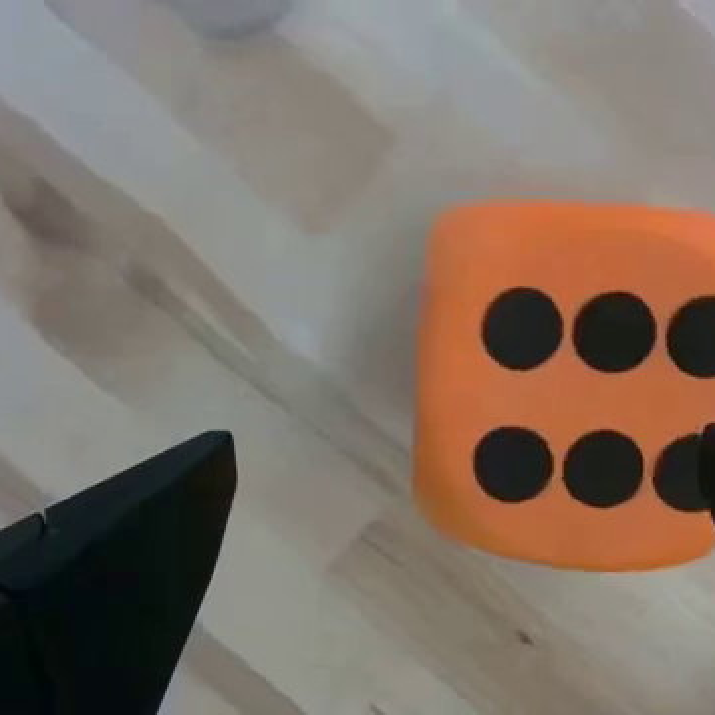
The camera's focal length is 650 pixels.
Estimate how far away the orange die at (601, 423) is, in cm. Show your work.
Real size ≈ 7.6 cm
Endpoints: (597, 569), (609, 206)
Size in pixels = √((609 - 597)² + (569 - 206)²) = 363 px
Depth = focal length · real size / size in pixels = 650 · 7.6 / 363 = 13.6 cm
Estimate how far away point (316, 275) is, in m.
0.215
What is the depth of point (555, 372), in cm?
13.3
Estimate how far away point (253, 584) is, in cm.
22.9
